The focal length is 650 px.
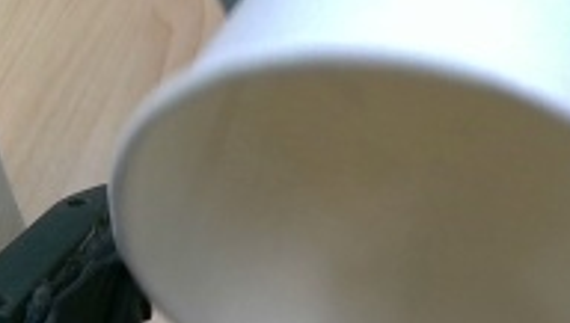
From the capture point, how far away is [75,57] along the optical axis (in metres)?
0.313

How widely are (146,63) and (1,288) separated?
0.833ft

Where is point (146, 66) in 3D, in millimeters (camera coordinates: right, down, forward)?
(-64, -44, 315)

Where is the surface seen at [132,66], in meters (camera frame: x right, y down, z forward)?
(-0.071, -0.044, 0.314)

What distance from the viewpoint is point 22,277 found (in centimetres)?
7.4

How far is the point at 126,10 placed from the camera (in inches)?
13.36

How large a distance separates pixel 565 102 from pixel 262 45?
26mm

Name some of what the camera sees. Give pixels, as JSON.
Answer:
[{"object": "cup", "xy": [417, 220]}]

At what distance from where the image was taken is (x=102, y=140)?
0.283 meters

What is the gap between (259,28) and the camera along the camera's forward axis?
0.204 ft

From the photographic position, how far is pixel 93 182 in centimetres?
26.9

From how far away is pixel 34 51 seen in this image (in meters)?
0.313

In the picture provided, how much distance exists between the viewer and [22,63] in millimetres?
307
